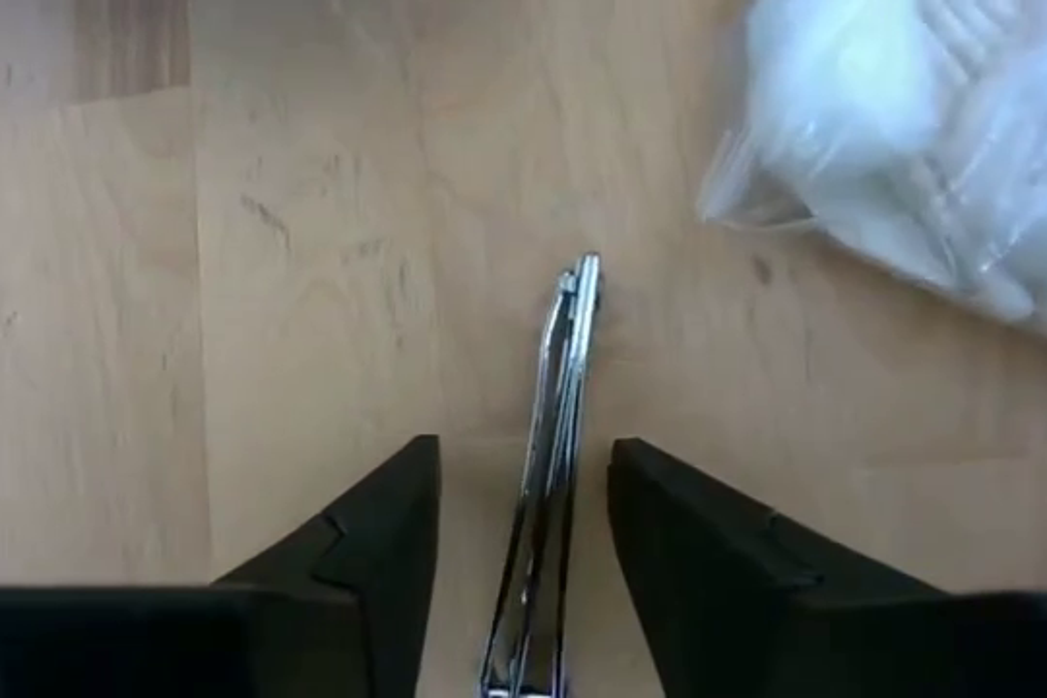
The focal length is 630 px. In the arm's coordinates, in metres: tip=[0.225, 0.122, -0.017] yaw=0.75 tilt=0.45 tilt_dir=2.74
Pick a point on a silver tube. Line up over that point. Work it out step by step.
Silver tube: at (549, 466)
Where the gripper would land: (521, 460)
Error right in the picture ≈ 0.005 m
Error up in the picture ≈ -0.001 m
Picture right, in the arm's axes = (cos(yaw), sin(yaw)) = (cos(0.75), sin(0.75)) = (0.732, 0.682)
Picture up, in the arm's axes = (-sin(yaw), cos(yaw)) = (-0.682, 0.732)
Move = error right · picture right + error up · picture up = 0.005 · (0.732, 0.682) + (-0.001) · (-0.682, 0.732) = (0.004, 0.003) m
Target = tip + move = (0.225, 0.122) + (0.004, 0.003) = (0.229, 0.125) m
Distance to move = √(0.004² + 0.003²) = 0.005 m
Lined up before moving (within 0.02 m)? 0.005 < 0.02, so yes
